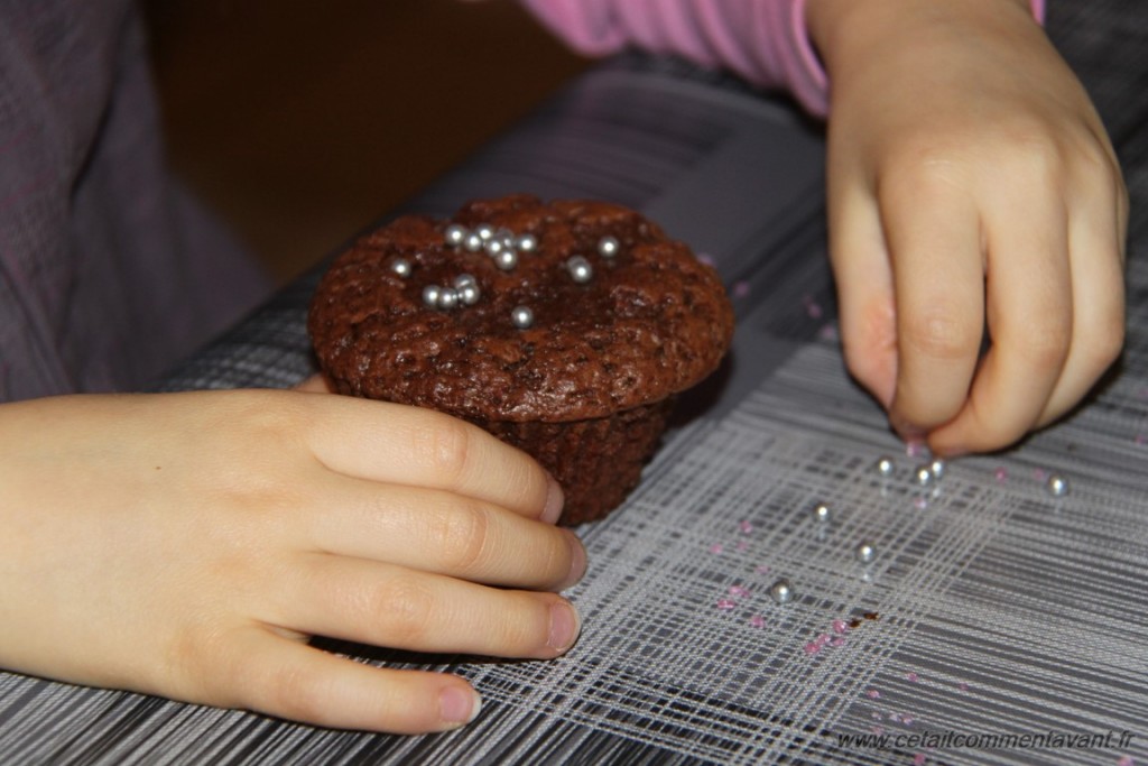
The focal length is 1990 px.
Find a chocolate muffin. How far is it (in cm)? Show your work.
Position in the image: (529, 330)
Edges: (316, 292), (715, 365)
Apparent size = sqrt((715 - 316)**2 + (365 - 292)**2) = 406 px
Physical size ~ 7.2 cm
Distance = focal length * physical size / apparent size = 1990 * 7.2 / 406 = 35.3 cm
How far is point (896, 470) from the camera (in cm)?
37.3
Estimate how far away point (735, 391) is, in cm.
39.4
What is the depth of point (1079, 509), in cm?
35.8
